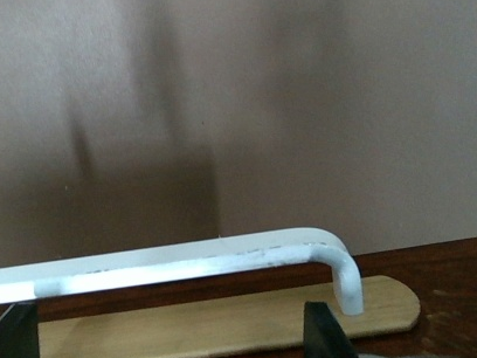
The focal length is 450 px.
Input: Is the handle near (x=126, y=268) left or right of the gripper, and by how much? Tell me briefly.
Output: Probably 0.015 metres to the left.
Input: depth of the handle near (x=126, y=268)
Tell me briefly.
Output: Around 0.159 metres.
